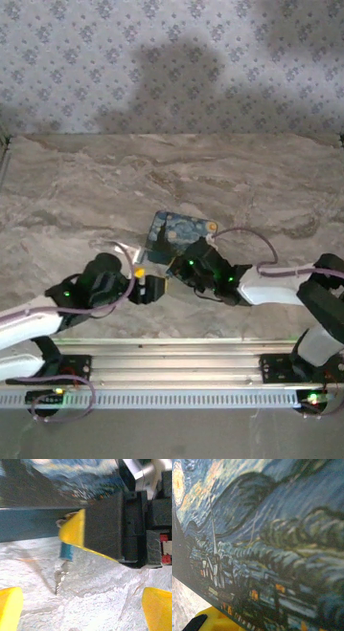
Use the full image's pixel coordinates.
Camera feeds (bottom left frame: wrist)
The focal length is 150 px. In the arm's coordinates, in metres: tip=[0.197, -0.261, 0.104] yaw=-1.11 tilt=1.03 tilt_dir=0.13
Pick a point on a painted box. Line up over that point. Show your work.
Painted box: pixel (16, 522)
Spot straight below the gripper: (40, 604)
Gap right in the image ≈ -0.044 m
Gap up in the image ≈ 0.061 m
Image right, in the arm's axes = (cos(yaw), sin(yaw)) = (cos(-1.11), sin(-1.11)) = (0.445, -0.896)
Image up, in the arm's axes = (-sin(yaw), cos(yaw)) = (0.896, 0.445)
Move = gap right × image right + gap up × image up = -0.044 × (0.445, -0.896) + 0.061 × (0.896, 0.445) = (0.035, 0.067) m
Goal = tip + move = (0.197, -0.261) + (0.035, 0.067) = (0.232, -0.194) m
Length of the move = √(0.035² + 0.067²) = 0.076 m
Already lined up (within 0.02 m)? 0.076 ≥ 0.02, so no
